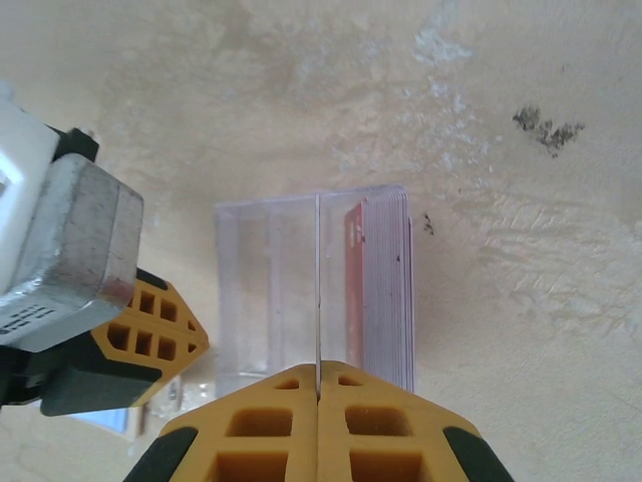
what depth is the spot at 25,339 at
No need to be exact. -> about 12 centimeters
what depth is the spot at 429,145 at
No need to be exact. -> about 22 centimeters
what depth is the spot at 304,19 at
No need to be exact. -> about 24 centimeters
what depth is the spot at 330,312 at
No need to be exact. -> about 23 centimeters
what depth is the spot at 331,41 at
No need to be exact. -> about 24 centimeters
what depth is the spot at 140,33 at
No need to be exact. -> about 29 centimeters
